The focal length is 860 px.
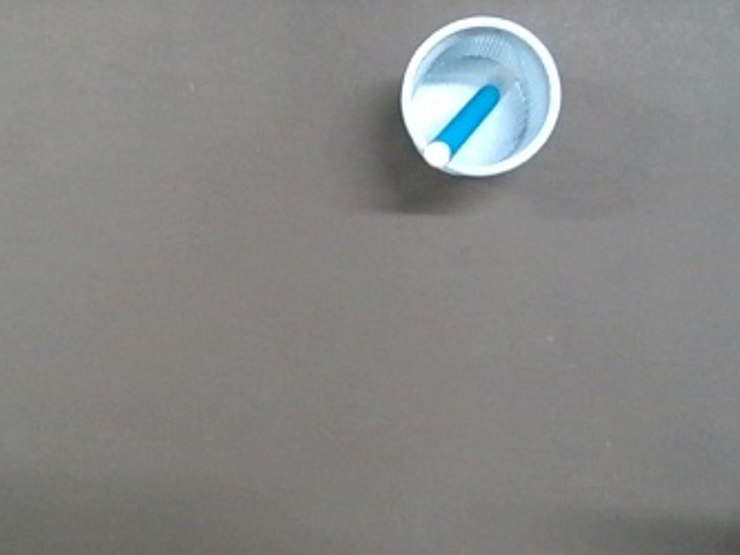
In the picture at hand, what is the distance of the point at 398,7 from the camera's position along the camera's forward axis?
606mm

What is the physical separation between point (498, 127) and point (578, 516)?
0.929 ft

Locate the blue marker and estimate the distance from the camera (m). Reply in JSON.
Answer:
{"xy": [463, 127], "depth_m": 0.526}

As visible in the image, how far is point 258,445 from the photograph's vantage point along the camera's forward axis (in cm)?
63.5

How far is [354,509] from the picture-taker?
63.6 cm

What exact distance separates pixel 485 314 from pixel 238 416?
0.196 meters

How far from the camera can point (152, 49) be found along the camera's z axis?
24.19 inches

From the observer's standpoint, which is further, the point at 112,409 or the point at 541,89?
the point at 112,409

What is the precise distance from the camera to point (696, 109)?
1.983ft

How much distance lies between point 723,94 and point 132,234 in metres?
0.421

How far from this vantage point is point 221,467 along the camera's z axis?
2.093ft

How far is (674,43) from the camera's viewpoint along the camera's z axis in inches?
23.68

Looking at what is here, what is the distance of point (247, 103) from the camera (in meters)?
0.615

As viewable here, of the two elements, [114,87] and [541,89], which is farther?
[114,87]

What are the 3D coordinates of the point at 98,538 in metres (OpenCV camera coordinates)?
(-0.212, 0.204, 0.647)

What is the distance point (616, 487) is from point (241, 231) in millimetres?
326

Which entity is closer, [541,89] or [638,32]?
[541,89]

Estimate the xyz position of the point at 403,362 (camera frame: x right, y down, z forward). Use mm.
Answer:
(23, 62, 626)
